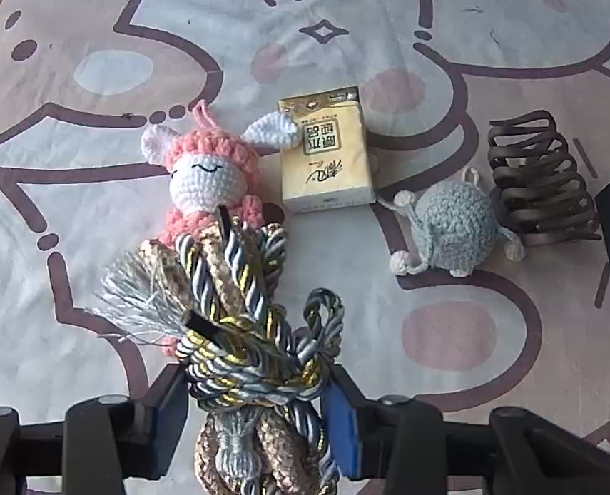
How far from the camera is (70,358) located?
0.29 metres

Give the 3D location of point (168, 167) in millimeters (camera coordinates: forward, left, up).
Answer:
(311, 82, 49)

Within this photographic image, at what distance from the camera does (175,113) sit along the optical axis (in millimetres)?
362

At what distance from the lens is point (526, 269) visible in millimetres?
335

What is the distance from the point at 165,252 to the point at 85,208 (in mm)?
220

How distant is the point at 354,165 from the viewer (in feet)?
1.03

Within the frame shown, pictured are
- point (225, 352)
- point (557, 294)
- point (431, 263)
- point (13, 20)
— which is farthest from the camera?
point (13, 20)

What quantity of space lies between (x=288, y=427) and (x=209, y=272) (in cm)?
4.7

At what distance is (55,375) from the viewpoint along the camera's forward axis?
289mm

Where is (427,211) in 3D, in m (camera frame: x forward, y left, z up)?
(0.298, -0.070, 0.020)

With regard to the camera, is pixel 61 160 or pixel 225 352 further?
pixel 61 160

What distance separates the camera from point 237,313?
5.35 inches

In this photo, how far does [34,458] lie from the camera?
8.5 cm

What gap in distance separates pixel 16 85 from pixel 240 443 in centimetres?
36.9

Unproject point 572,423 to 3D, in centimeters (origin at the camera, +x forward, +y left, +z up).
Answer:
(29.9, -17.5, -11.1)

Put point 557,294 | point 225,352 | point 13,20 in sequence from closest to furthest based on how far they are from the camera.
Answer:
1. point 225,352
2. point 557,294
3. point 13,20

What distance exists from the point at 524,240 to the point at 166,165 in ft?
0.73

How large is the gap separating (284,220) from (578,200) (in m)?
0.19

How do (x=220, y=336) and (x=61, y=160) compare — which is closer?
(x=220, y=336)

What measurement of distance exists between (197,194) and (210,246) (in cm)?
16.1

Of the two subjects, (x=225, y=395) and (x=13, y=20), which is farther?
(x=13, y=20)

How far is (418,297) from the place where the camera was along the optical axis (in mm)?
322

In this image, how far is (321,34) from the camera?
398mm
